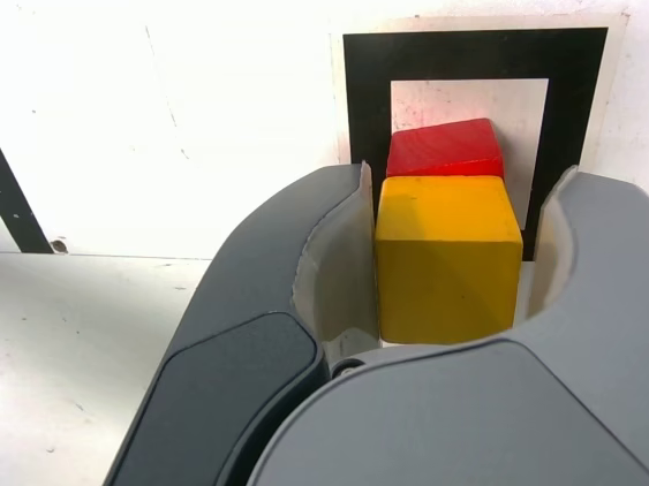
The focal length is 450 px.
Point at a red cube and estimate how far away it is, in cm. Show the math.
Position in the image: (444, 149)
Edges: (390, 146), (501, 148)
Span in pixels = sqrt((501 - 390)**2 + (148 - 146)**2) = 111 px
True span ~ 4.1 cm
Distance = focal length * true span / span in pixels = 450 * 4.1 / 111 = 16.6 cm
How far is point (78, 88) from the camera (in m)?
0.20
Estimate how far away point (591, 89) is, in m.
0.17
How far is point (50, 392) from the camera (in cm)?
31.5
